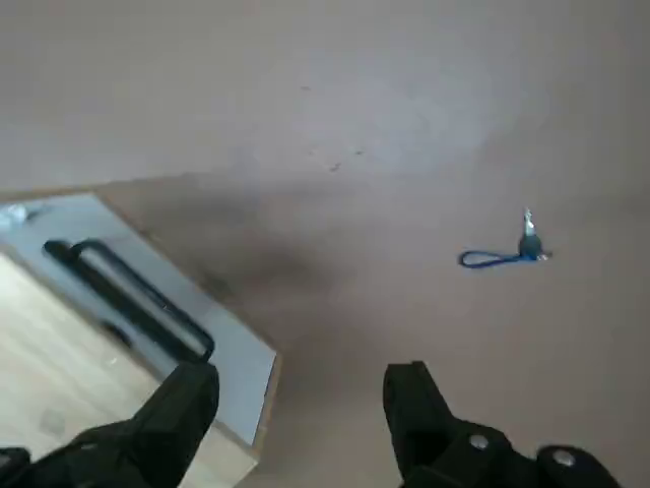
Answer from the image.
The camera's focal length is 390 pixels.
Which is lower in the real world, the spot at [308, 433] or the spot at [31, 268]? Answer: the spot at [308, 433]
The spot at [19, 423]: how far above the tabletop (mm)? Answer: approx. 211 millimetres
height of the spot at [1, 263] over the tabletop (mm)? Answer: approx. 208 millimetres
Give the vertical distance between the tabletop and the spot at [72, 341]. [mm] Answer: approx. 209 millimetres
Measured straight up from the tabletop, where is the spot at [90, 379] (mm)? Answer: approx. 210 millimetres
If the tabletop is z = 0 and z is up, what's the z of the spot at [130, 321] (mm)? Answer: approx. 169 millimetres
